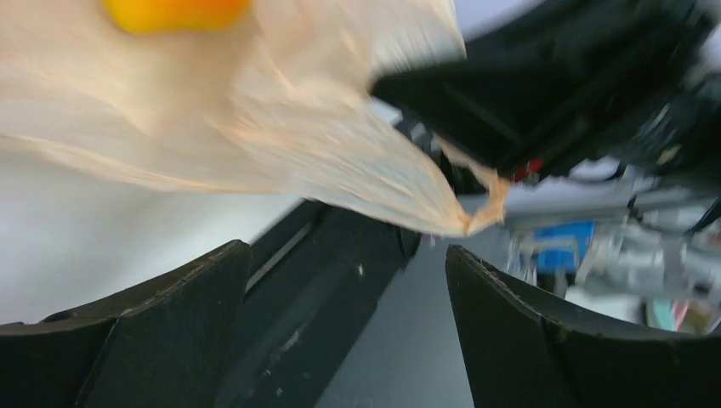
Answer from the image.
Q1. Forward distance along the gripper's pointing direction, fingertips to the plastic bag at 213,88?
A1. The approach depth from the fingertips to the plastic bag at 213,88 is about 18.4 centimeters.

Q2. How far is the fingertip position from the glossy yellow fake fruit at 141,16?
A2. The separation between the fingertips and the glossy yellow fake fruit at 141,16 measures 24.0 centimeters.

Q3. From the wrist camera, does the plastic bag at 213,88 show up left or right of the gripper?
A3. With respect to the fingers, the plastic bag at 213,88 is located on the left.

